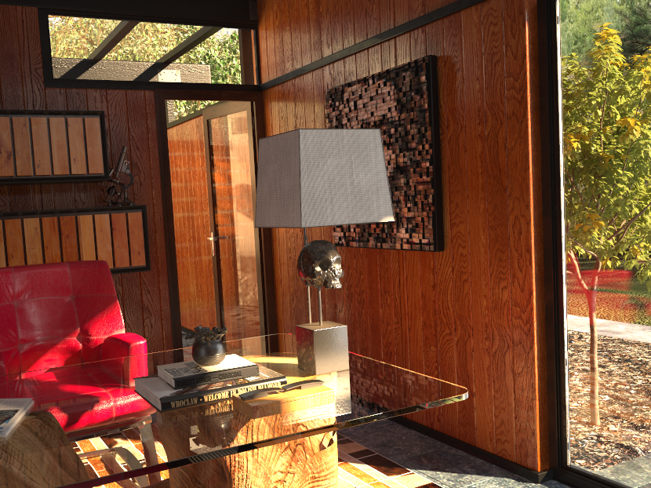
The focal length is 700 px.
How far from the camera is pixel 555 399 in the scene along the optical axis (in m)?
2.76

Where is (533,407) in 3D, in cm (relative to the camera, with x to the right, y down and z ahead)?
(83, 65, 278)

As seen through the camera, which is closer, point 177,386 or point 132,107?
point 177,386

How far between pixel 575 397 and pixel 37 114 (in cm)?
303

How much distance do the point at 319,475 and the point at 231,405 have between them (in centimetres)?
46

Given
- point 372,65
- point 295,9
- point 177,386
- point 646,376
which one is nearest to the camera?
point 177,386

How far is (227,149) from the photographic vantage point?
5052 mm

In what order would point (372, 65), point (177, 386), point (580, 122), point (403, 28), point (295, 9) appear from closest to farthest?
point (177, 386) → point (580, 122) → point (403, 28) → point (372, 65) → point (295, 9)

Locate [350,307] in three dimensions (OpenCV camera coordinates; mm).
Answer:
(140, 359, 3944)

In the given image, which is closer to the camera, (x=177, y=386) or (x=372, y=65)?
(x=177, y=386)

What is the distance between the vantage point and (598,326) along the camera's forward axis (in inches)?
102

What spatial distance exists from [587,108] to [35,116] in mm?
2795

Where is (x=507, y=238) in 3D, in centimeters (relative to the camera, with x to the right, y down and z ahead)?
(74, -2, 284)

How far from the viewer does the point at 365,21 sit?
142 inches

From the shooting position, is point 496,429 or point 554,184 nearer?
point 554,184

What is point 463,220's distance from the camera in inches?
120

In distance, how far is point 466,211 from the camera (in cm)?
304

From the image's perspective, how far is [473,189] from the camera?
2994 mm

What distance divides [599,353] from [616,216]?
1.67 feet

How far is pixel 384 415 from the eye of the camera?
171 centimetres

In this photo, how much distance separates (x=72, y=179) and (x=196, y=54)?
1.24m

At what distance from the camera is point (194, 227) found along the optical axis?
6.16 m

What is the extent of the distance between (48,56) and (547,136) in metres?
2.90
